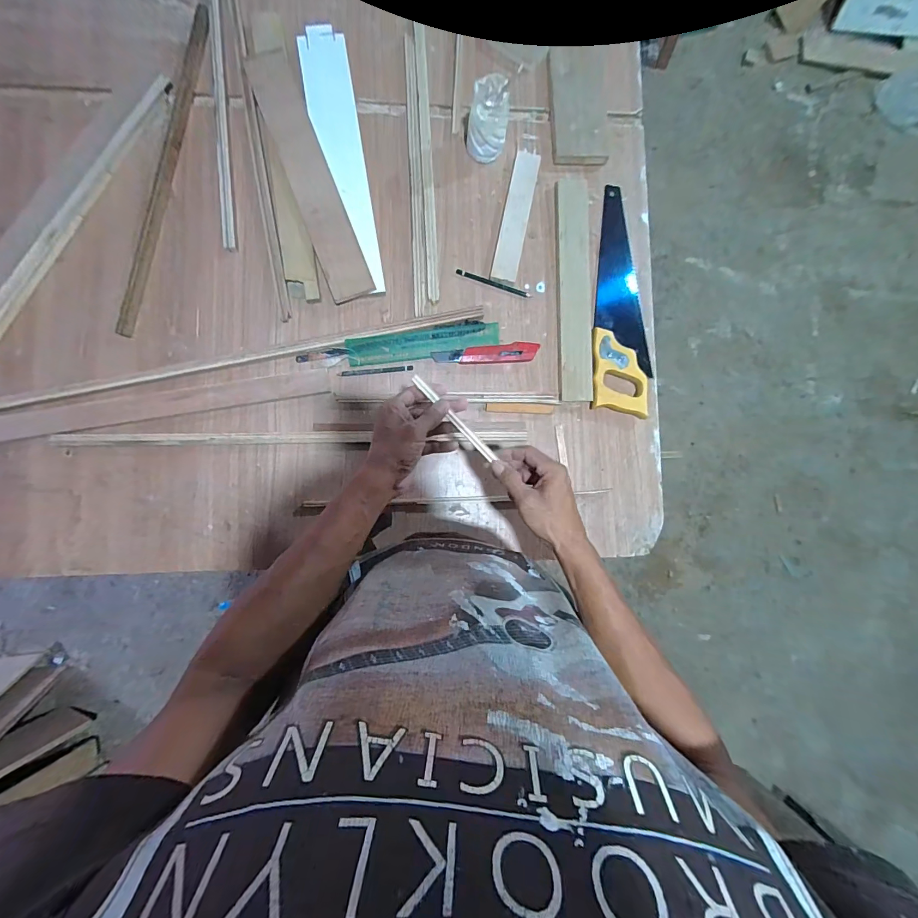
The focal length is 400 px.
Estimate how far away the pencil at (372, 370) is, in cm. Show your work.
Opposite edges: (341, 373), (413, 368)
True size parallel to the image plane ≈ 12.0 cm
Apparent size = √((413 - 341)² + (373 - 368)²) = 72 px
Distance = focal length × true size / apparent size = 400 × 12.0 / 72 = 66.7 cm
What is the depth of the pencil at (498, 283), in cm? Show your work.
Opposite edges: (454, 270), (531, 296)
True size parallel to the image plane ≈ 14.0 cm
Apparent size = √((531 - 454)² + (296 - 270)²) = 81 px
Distance = focal length × true size / apparent size = 400 × 14.0 / 81 = 69.1 cm
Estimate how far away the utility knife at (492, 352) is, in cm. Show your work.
Opposite edges: (432, 357), (538, 350)
True size parallel to the image plane ≈ 17.9 cm
Apparent size = √((538 - 432)² + (357 - 350)²) = 106 px
Distance = focal length × true size / apparent size = 400 × 17.9 / 106 = 67.5 cm
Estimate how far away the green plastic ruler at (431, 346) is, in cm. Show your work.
Opposite edges: (346, 354), (499, 333)
True size parallel to the image plane ≈ 25.9 cm
Apparent size = √((499 - 346)² + (354 - 333)²) = 154 px
Distance = focal length × true size / apparent size = 400 × 25.9 / 154 = 67.3 cm
